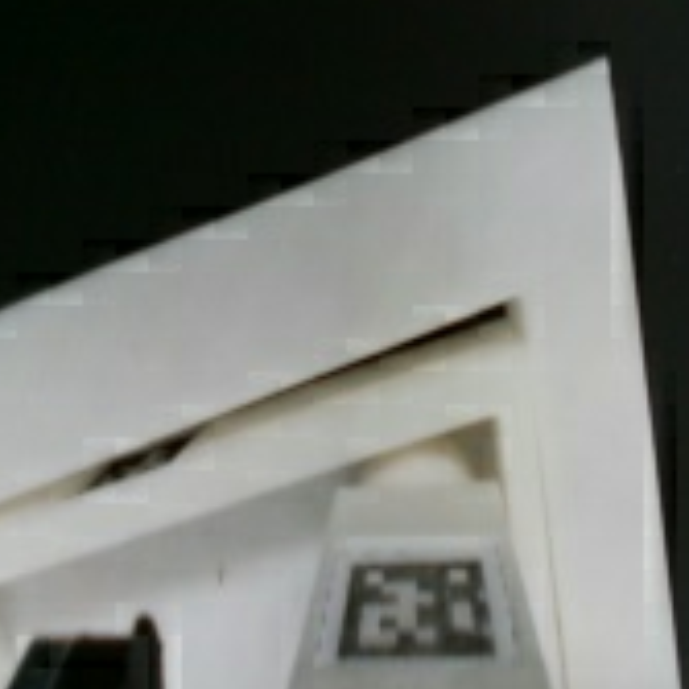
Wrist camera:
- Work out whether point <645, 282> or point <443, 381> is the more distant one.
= point <645, 282>
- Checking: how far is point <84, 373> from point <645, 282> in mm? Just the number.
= 116
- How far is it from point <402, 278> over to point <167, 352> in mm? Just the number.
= 44
